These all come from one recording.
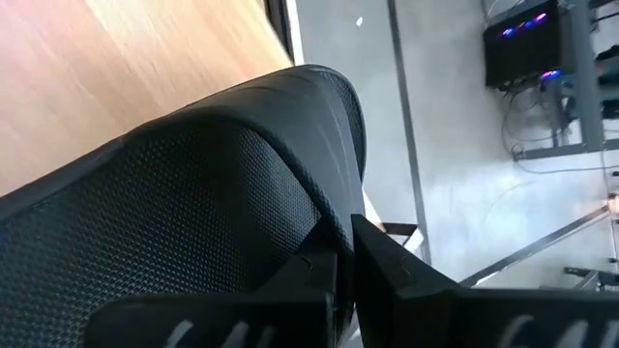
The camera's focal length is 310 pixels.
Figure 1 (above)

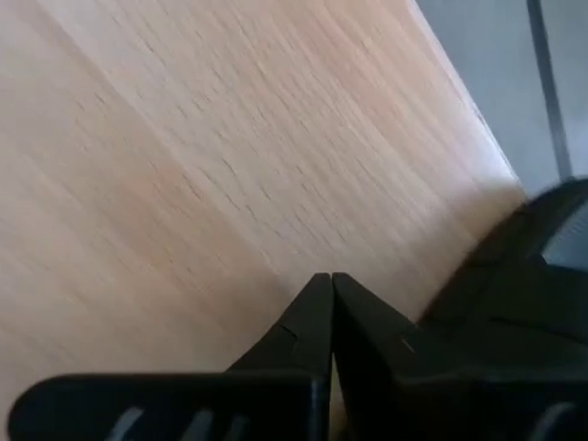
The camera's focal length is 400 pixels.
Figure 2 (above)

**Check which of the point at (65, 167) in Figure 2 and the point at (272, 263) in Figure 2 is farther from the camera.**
The point at (272, 263) in Figure 2.

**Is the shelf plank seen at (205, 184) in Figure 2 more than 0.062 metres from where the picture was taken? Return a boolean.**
True

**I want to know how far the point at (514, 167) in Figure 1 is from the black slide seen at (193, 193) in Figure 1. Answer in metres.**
2.99 metres.

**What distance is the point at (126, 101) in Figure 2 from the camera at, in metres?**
0.10 metres.

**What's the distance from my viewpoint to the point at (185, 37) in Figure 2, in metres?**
0.10 metres.

